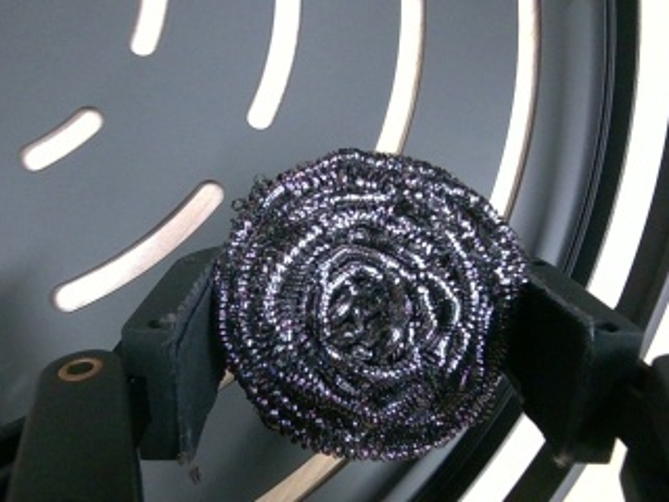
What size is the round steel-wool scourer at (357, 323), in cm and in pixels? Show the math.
True size ~ 5.4 cm
Opposite edges: (324, 450), (402, 157)
Size in pixels = sqrt((402 - 324)**2 + (450 - 157)**2) = 303 px
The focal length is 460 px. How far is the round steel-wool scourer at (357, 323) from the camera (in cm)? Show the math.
Distance from the camera = focal length * true size / size in pixels = 460 * 5.4 / 303 = 8.2 cm
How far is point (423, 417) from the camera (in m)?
0.081
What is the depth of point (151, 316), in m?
0.070
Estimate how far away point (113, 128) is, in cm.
13.4
